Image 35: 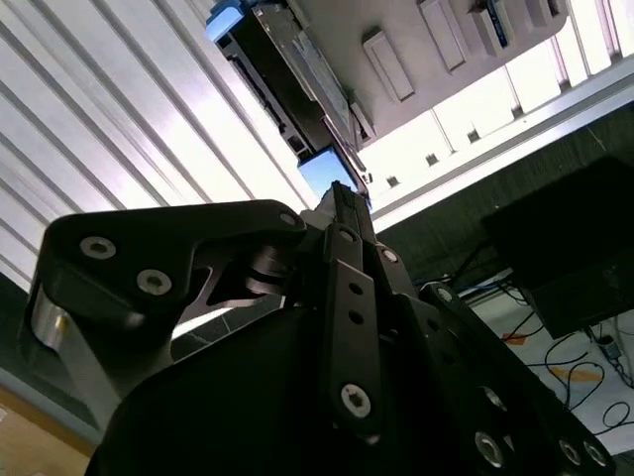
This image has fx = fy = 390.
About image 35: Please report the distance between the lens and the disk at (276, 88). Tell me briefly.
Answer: Roughly 17.8 cm.
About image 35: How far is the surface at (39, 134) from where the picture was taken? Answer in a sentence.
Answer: The camera is 34.9 cm from the surface at (39, 134).
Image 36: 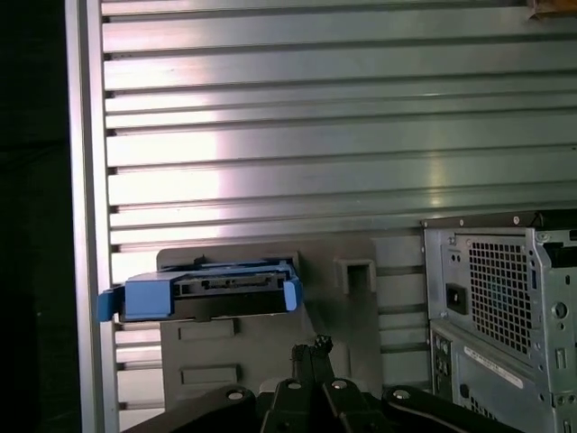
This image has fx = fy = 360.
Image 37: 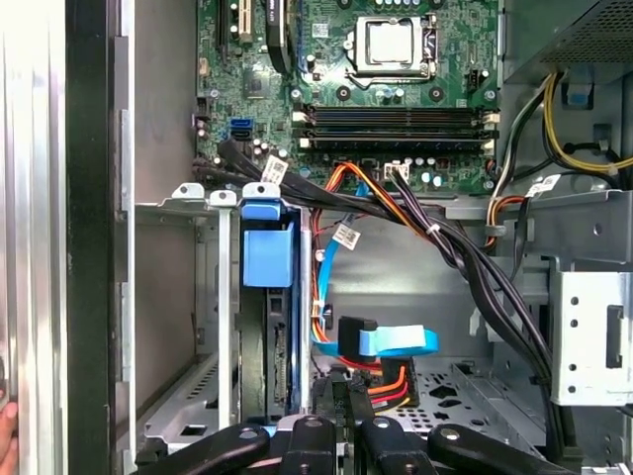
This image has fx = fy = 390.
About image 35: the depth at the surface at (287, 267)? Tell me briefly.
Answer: About 11.3 cm from the camera.
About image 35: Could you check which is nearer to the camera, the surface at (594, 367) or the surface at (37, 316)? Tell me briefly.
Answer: The surface at (37, 316), it seems.
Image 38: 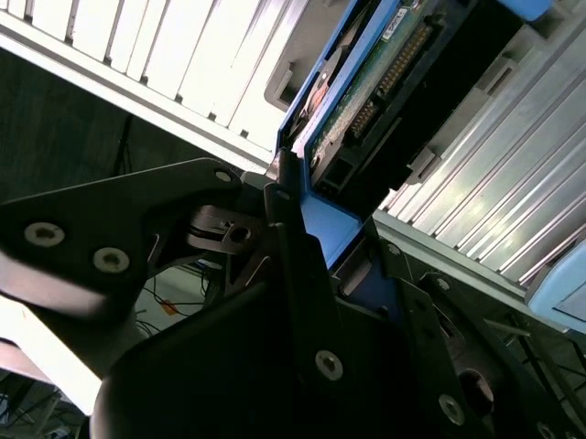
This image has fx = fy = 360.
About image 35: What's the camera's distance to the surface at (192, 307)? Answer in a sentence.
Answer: The depth is 9.5 cm.
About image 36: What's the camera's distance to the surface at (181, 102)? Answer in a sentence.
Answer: I'd say 36.6 cm.
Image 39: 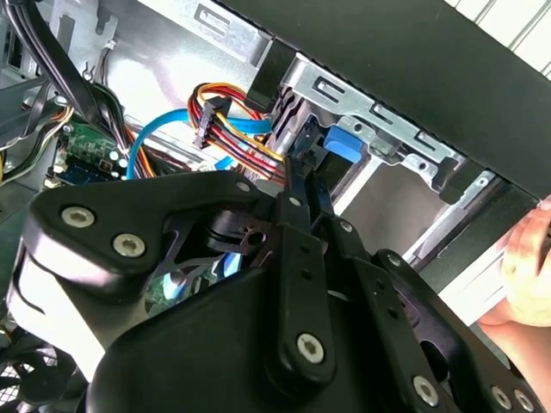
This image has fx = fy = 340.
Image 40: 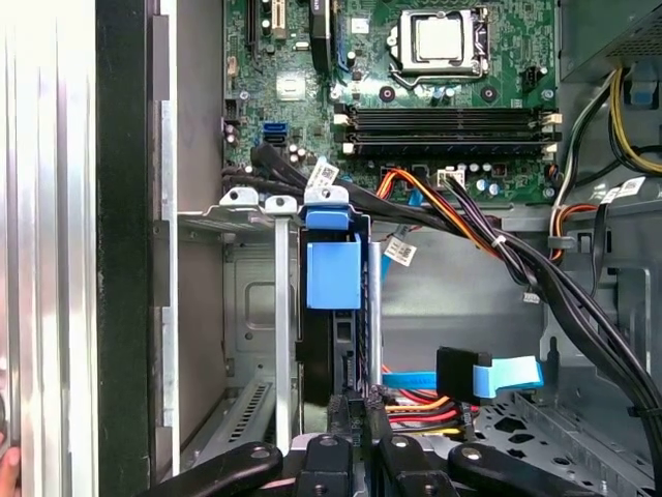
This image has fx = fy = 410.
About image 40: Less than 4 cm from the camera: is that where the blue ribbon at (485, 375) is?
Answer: no
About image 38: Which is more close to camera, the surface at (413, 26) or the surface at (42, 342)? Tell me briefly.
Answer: The surface at (42, 342), by the look of it.
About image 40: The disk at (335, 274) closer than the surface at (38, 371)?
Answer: yes
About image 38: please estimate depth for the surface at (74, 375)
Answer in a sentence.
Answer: The depth is 6.5 cm.
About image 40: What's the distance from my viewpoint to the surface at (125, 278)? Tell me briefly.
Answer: About 14.4 cm from the camera.
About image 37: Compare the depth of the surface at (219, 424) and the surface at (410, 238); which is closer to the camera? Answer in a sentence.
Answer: Pretty sure it's the surface at (219, 424).
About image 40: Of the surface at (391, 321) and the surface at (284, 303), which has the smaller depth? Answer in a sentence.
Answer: The surface at (284, 303) is the nearer one.
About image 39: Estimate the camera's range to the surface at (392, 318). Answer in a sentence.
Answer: That's 8.2 cm.
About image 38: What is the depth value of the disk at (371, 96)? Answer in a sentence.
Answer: Its depth is about 11.5 cm.
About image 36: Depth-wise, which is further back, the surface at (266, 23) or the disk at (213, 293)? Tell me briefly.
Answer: the surface at (266, 23)
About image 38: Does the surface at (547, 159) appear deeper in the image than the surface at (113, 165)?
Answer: no
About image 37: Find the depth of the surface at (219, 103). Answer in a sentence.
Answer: The surface at (219, 103) sits about 32.0 cm away.
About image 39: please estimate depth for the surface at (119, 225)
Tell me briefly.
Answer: 7.4 cm or so.
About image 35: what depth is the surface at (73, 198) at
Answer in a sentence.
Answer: It's 38.2 cm away.
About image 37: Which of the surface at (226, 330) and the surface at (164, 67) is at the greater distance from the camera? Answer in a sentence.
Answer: It's the surface at (164, 67).
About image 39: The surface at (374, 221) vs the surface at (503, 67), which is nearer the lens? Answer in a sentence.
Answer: The surface at (503, 67) is the nearer one.
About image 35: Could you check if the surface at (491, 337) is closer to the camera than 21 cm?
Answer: yes
